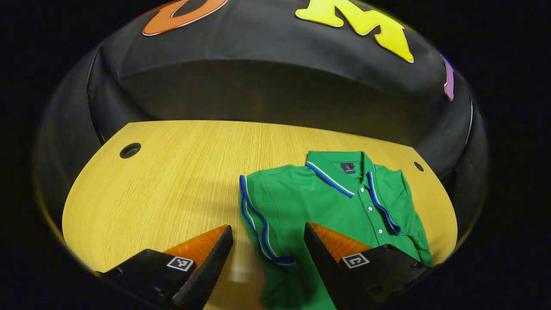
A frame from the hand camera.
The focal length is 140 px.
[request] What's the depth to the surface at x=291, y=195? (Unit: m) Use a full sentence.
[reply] The surface at x=291, y=195 sits 0.186 meters from the camera.
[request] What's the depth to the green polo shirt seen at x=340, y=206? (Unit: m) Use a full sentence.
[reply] The green polo shirt seen at x=340, y=206 sits 0.177 meters from the camera.
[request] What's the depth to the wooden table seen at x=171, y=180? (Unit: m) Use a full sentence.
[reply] The wooden table seen at x=171, y=180 sits 0.174 meters from the camera.
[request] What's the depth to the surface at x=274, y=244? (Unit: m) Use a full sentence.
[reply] The surface at x=274, y=244 sits 0.130 meters from the camera.
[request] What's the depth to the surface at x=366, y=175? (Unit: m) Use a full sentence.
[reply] The surface at x=366, y=175 sits 0.226 meters from the camera.
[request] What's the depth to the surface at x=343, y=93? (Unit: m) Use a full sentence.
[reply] The surface at x=343, y=93 sits 0.255 meters from the camera.
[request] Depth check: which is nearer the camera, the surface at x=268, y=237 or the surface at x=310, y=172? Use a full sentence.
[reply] When the surface at x=268, y=237 and the surface at x=310, y=172 are compared by distance to the camera, the closer is the surface at x=268, y=237.
